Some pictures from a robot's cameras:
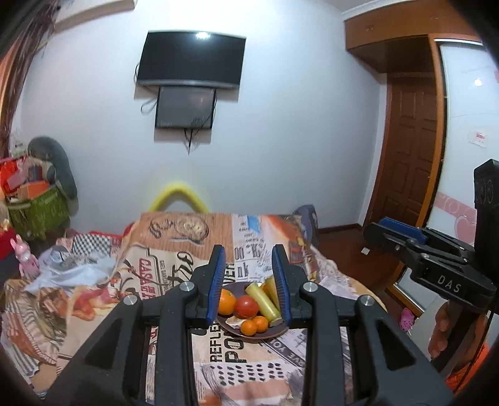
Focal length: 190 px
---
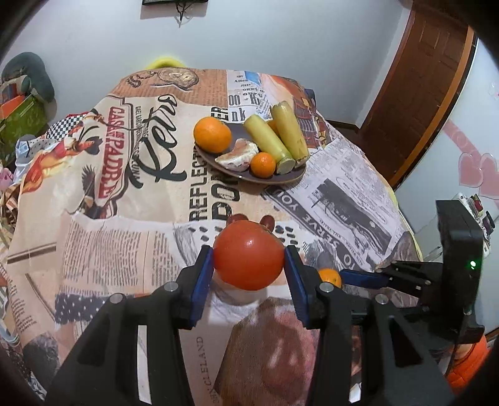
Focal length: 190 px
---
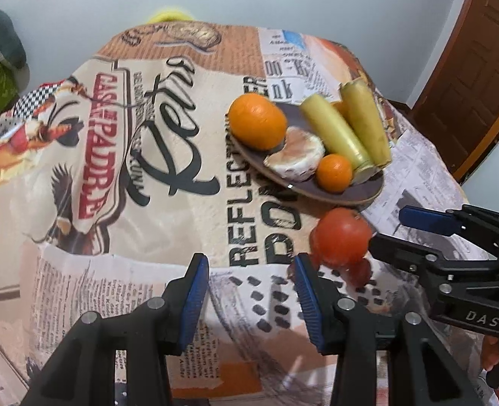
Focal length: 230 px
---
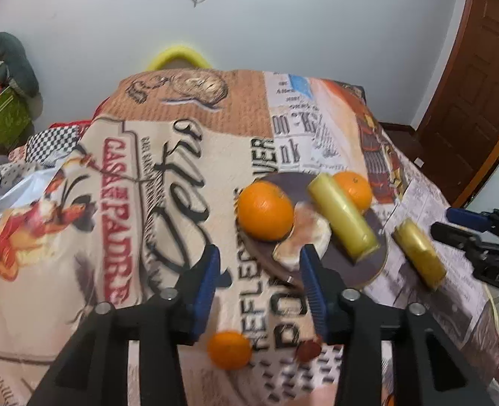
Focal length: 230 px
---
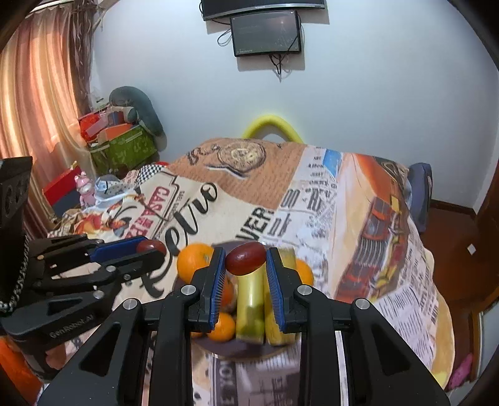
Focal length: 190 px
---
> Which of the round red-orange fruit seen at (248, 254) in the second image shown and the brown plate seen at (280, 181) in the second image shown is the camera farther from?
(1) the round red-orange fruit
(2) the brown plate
(2) the brown plate
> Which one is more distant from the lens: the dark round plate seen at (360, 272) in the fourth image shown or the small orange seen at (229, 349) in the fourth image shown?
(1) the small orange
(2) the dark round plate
(2) the dark round plate
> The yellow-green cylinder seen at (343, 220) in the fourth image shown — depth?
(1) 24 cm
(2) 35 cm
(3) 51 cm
(1) 24 cm
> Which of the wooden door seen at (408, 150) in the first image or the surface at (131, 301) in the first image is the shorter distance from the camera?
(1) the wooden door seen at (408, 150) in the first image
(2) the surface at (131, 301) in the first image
(2) the surface at (131, 301) in the first image
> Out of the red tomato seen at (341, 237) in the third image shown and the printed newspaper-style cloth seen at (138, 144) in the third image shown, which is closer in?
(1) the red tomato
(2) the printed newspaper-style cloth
(1) the red tomato
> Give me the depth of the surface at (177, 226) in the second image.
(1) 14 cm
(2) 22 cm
(2) 22 cm
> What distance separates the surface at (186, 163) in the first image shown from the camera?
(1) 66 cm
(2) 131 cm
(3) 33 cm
(2) 131 cm
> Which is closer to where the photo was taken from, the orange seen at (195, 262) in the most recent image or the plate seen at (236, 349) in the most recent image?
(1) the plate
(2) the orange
(1) the plate
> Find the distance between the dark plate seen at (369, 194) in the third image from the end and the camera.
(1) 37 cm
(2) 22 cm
(2) 22 cm
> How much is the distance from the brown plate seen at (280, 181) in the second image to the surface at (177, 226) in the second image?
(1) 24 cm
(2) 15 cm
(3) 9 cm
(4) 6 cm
(2) 15 cm
